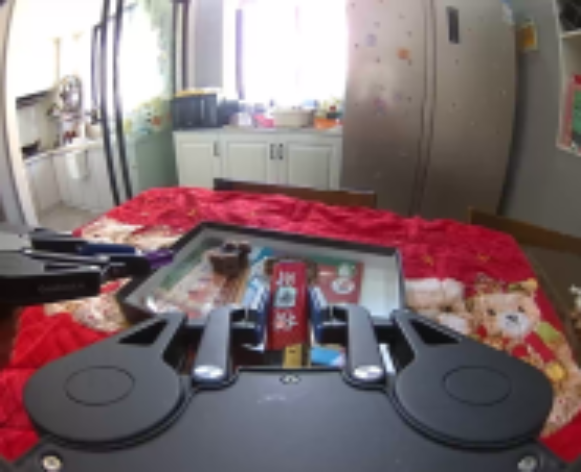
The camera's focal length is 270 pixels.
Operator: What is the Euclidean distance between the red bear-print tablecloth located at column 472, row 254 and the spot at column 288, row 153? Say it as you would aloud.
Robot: one thousand five hundred nine millimetres
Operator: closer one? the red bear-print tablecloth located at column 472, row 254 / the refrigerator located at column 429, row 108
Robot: the red bear-print tablecloth
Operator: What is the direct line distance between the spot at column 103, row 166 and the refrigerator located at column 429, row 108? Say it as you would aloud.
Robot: two thousand six hundred fifty-one millimetres
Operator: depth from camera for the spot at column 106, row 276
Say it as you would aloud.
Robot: one hundred sixty-six millimetres
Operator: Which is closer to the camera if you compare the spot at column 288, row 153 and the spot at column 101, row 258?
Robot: the spot at column 101, row 258
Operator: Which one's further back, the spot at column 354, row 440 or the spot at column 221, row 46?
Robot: the spot at column 221, row 46
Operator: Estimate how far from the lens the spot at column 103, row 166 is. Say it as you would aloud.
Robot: two thousand ninety-nine millimetres
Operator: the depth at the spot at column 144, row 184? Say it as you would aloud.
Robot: two thousand thirty-seven millimetres
